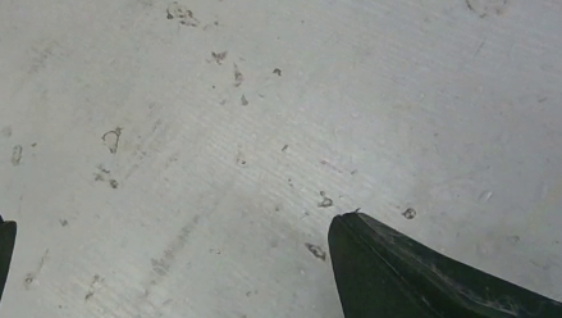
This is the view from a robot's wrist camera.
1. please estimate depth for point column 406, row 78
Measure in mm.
281 mm
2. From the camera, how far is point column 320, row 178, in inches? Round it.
11 in
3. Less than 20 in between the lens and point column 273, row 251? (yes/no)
yes
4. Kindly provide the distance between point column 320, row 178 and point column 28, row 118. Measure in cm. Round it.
17 cm
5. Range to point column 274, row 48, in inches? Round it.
12 in
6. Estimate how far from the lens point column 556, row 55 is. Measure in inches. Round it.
11 in
